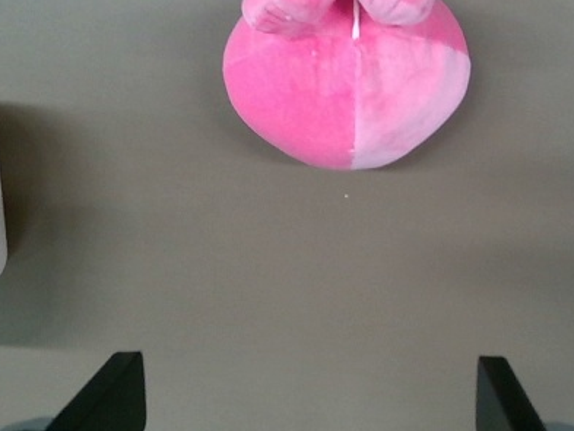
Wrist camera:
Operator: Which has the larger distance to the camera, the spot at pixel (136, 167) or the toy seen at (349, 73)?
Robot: The spot at pixel (136, 167) is the more distant one.
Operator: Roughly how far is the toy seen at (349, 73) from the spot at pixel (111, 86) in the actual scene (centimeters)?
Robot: I get 26.7 cm.
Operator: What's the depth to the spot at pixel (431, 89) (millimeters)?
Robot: 381 mm, roughly.
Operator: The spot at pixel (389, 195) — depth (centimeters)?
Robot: 52.2 cm or so.
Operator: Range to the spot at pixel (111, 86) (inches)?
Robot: Somewhere near 21.0 in.
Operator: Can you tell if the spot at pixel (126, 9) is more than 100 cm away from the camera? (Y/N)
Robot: N
